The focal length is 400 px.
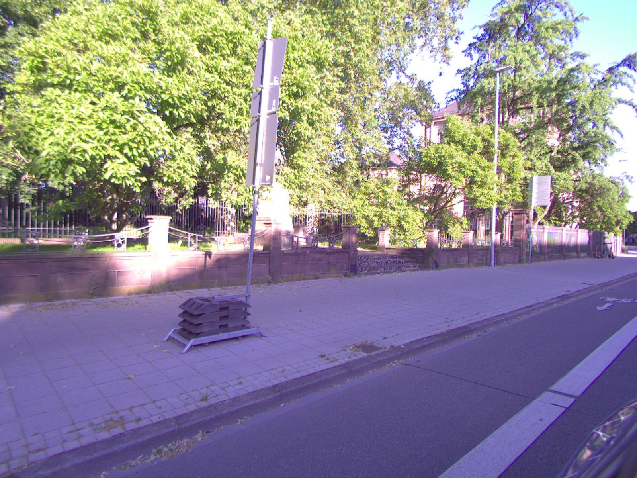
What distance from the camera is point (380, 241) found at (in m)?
17.1

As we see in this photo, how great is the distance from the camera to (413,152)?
21.0 meters

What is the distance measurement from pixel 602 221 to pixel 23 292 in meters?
43.2

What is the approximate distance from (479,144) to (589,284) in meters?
8.00

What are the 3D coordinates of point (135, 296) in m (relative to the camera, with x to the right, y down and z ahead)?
(-3.37, 1.03, 7.05)

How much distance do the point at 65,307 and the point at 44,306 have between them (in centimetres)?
31

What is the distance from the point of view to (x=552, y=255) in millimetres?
25042

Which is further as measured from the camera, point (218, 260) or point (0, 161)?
point (0, 161)

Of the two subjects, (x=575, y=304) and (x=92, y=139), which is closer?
(x=92, y=139)

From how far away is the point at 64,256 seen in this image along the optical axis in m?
6.47

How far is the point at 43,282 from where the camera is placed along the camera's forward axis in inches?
248

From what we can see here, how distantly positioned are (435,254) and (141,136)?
12.0 m

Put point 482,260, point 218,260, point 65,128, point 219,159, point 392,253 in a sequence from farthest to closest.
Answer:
1. point 482,260
2. point 392,253
3. point 218,260
4. point 219,159
5. point 65,128

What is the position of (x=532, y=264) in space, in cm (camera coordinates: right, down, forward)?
(1019, 117, 1976)

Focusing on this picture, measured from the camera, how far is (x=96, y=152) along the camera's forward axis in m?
5.50

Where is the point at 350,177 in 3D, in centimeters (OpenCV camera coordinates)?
(313, -603, 4044)

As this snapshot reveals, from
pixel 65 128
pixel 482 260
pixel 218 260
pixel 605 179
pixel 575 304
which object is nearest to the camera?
pixel 65 128

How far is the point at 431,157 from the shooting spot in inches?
737

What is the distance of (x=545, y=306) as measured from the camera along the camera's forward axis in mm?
8994

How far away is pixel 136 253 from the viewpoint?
7345 mm

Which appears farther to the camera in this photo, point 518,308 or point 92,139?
point 518,308

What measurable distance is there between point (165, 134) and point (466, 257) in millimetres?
14335

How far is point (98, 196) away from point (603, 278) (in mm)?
16960
